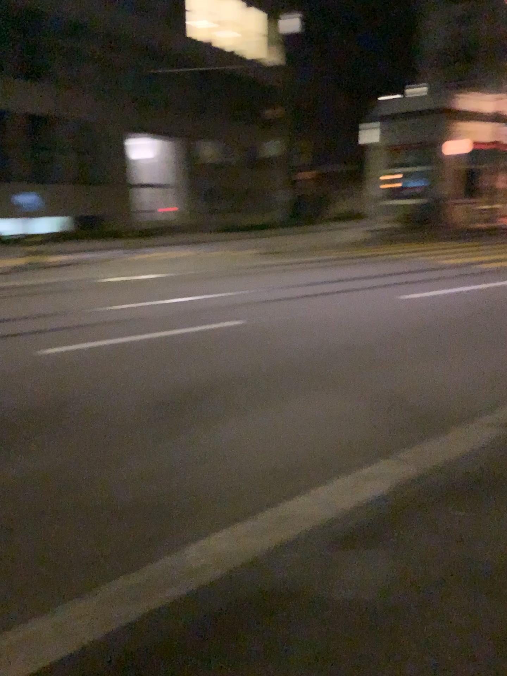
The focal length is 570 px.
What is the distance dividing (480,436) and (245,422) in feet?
5.65

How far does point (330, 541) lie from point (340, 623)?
1.80 feet

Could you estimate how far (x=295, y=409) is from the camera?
4.66 m

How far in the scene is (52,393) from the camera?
4.94 m

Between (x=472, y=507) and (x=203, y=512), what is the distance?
1.44m

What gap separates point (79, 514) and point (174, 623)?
3.84 feet

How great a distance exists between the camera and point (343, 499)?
10.2 ft

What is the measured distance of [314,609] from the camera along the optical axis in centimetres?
225

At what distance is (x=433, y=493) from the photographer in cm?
309

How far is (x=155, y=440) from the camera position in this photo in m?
4.16

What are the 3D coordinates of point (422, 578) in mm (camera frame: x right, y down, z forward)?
(719, 1046, 2398)

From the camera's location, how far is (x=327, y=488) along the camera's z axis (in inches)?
128

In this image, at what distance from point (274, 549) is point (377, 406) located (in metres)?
2.19

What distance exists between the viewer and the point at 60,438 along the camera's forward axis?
417 cm

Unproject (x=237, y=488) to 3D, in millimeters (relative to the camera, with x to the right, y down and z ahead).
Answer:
(-90, 960, 3451)

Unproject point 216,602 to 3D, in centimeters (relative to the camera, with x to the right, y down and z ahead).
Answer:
(-15, 111, 231)

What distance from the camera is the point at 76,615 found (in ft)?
7.56
